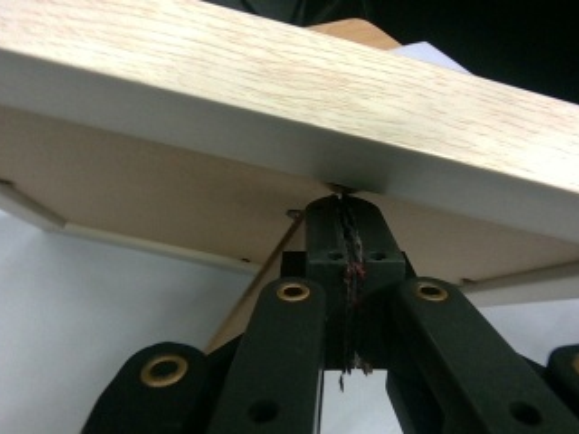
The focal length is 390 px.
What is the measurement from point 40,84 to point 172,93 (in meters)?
0.03

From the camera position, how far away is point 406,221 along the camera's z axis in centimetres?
16.1

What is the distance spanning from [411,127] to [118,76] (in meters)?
0.06

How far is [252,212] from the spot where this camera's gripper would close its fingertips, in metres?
0.07

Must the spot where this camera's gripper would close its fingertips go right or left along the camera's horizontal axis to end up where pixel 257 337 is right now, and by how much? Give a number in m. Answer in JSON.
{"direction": "left", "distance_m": 0.018}

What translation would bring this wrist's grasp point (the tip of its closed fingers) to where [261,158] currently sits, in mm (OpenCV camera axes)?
(-20, -21, -26)

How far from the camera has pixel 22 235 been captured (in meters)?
0.24

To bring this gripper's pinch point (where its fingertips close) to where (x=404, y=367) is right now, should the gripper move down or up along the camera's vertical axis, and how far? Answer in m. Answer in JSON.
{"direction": "down", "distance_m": 0.021}

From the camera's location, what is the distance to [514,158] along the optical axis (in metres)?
0.09

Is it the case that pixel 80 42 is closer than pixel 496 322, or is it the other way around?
pixel 80 42

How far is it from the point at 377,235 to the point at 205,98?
46 millimetres

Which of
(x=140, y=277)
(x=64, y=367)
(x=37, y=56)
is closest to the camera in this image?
(x=37, y=56)

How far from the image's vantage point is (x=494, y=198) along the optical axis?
4.10 inches

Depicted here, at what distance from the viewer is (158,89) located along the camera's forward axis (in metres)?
0.07

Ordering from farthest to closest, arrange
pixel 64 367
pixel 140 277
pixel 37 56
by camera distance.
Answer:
pixel 140 277 > pixel 64 367 > pixel 37 56

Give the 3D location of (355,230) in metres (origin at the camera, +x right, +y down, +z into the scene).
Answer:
(0.015, 0.003, 0.091)

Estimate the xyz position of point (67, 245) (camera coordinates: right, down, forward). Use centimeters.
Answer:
(-13.6, 1.7, 24.5)

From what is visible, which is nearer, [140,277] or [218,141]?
[218,141]

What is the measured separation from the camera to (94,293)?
229 millimetres

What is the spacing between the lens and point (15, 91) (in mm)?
80

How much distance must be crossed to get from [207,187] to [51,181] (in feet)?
0.27

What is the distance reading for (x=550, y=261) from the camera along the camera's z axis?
17.3 cm

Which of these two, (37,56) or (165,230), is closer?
(37,56)

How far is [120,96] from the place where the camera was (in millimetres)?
76

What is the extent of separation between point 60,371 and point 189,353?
182 mm

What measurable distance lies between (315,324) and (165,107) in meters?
0.05

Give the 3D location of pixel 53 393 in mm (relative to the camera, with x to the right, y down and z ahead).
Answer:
(-116, 87, 195)
